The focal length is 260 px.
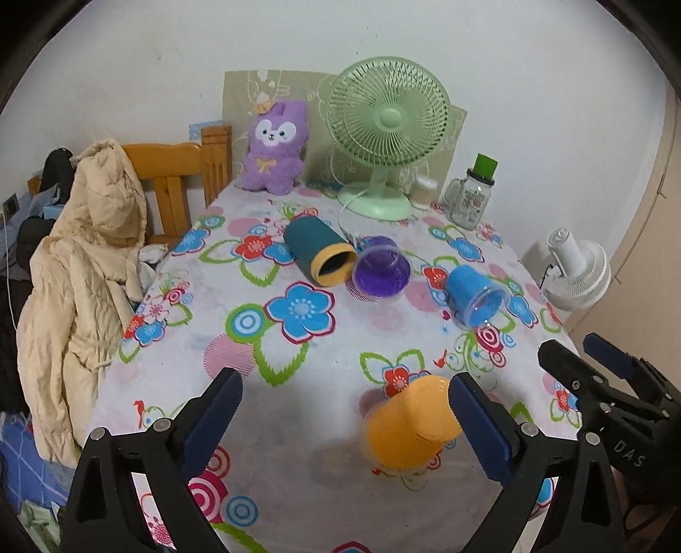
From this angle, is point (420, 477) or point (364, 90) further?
point (364, 90)

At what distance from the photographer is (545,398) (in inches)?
10.24

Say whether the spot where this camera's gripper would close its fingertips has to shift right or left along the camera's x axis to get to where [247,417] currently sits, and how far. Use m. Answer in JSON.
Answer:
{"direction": "left", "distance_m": 0.086}

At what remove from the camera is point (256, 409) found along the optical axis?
0.216m

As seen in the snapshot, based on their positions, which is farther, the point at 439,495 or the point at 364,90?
the point at 364,90

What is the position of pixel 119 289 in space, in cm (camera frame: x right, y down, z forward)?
(-43.6, -1.5, 37.1)

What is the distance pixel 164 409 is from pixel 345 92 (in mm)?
495

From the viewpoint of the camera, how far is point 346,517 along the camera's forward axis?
0.513ft

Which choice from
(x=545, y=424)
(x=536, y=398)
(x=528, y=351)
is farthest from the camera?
(x=528, y=351)

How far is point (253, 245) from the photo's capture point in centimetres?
38.9

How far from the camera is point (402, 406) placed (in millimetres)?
162

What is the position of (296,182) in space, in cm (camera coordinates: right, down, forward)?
(-11.6, -28.5, 60.0)

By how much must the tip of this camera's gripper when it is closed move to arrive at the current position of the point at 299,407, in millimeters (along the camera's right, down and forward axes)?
(-40, 68, 95)

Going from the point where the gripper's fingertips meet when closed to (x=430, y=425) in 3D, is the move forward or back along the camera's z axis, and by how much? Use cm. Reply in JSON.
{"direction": "forward", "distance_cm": 2.0}

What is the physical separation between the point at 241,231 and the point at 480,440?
0.436m

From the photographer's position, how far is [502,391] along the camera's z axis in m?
0.265

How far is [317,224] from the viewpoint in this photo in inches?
13.97

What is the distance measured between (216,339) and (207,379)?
0.050m

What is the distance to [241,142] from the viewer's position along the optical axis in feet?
1.735

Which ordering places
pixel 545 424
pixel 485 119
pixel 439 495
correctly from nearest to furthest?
pixel 439 495 → pixel 545 424 → pixel 485 119

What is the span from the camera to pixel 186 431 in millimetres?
64

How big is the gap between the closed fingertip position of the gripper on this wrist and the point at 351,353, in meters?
0.151

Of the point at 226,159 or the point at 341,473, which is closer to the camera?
the point at 341,473

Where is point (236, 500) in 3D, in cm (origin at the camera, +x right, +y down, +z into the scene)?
(-8.6, 16.5, 15.0)

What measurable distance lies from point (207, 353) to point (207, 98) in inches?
23.68

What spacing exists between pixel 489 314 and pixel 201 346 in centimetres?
37.9

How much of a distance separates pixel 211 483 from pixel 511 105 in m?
0.927
